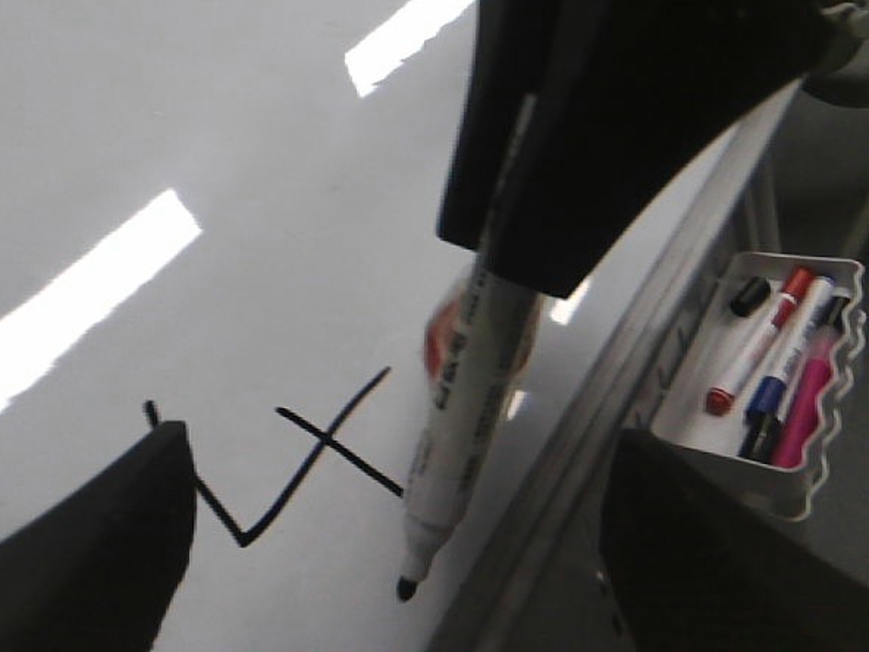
Quick one: depth of the white tray at column 797, row 492? No need to be exact. -> 40 centimetres
Estimate how far the white tray at column 797, row 492 sits to the left or right of the gripper tips. No need to be exact. -> right by 22 centimetres
